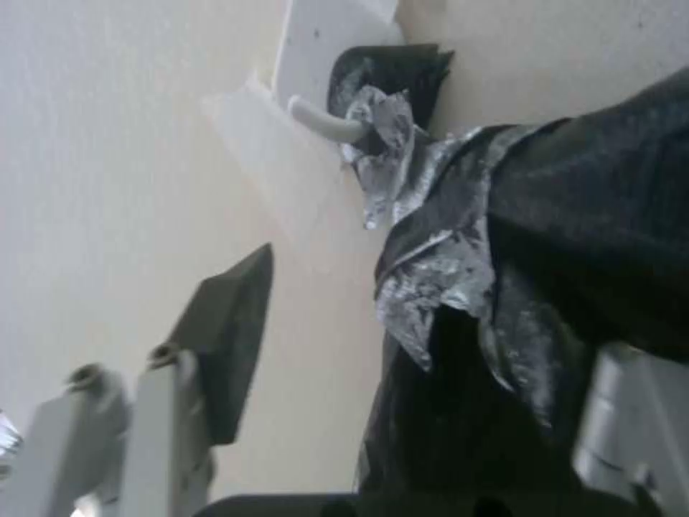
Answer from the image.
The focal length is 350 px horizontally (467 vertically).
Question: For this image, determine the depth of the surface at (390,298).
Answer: 0.130 m

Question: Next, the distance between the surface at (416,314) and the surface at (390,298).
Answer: 0.010 m

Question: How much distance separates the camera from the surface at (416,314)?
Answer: 0.127 m

